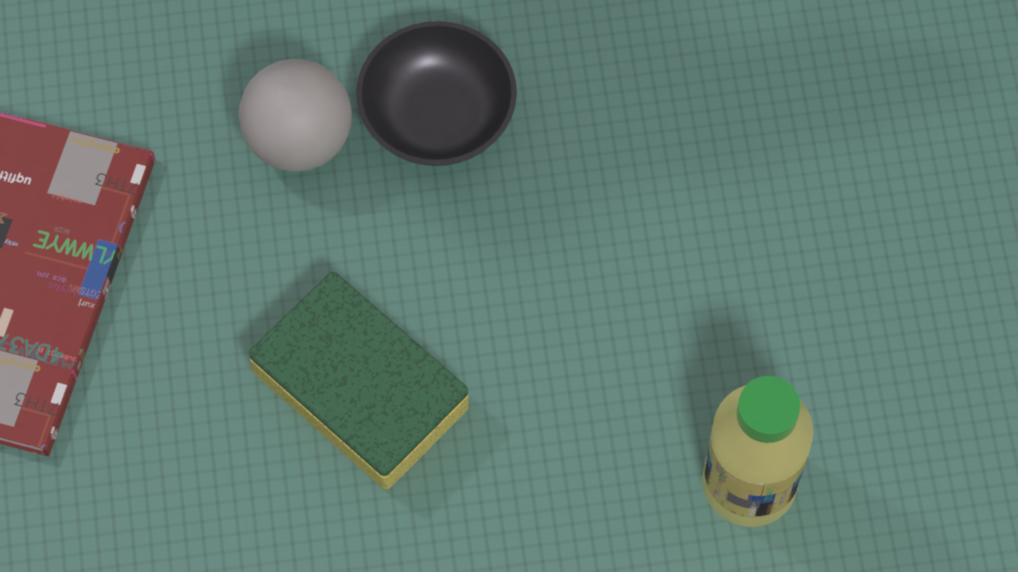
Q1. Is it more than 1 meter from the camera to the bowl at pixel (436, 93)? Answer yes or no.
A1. yes

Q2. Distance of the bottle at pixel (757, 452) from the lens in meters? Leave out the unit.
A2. 1.39

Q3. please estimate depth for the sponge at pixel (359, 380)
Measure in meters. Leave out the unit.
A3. 1.47

